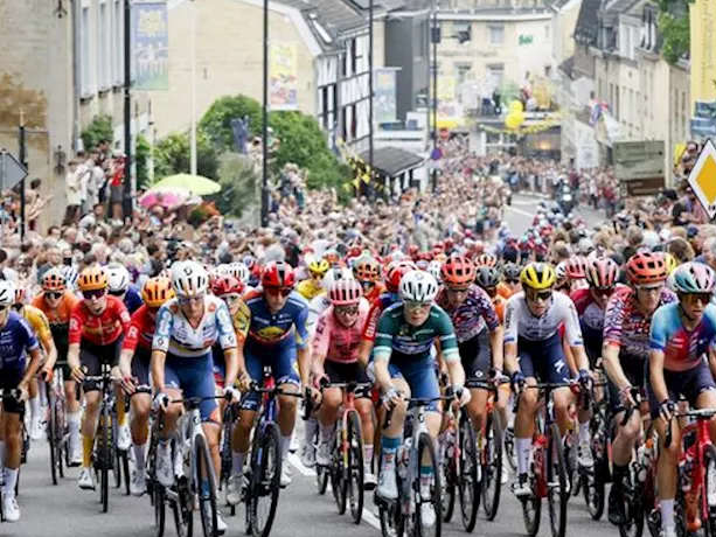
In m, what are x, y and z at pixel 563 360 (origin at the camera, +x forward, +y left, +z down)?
(19.44, -1.37, 0.61)

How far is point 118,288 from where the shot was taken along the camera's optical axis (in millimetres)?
22382

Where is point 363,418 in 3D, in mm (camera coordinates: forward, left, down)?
(19479, -39, 997)

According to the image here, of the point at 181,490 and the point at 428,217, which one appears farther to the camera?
the point at 428,217

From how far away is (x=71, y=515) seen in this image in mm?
21203

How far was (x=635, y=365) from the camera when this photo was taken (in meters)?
18.4

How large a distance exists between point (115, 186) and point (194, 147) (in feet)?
69.1

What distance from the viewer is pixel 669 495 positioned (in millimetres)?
16727

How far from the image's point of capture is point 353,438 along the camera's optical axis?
19860 mm

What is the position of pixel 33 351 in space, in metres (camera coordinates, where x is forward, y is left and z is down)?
(19.76, 2.18, 0.56)

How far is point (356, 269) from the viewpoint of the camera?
2067 centimetres

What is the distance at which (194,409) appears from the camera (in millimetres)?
18745

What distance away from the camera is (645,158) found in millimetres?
53534

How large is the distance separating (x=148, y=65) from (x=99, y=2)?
12.1 feet

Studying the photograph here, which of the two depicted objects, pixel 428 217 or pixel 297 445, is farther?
pixel 428 217

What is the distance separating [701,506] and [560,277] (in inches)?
208

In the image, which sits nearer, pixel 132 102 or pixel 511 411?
pixel 511 411

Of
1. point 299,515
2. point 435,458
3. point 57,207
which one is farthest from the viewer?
point 57,207

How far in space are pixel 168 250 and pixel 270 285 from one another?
17553 millimetres

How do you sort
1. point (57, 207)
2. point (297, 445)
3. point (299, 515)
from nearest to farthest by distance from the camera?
point (299, 515)
point (297, 445)
point (57, 207)

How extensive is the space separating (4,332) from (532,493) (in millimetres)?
3718

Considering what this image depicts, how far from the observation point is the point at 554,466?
18.3 m

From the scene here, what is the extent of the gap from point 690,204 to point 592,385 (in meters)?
24.0
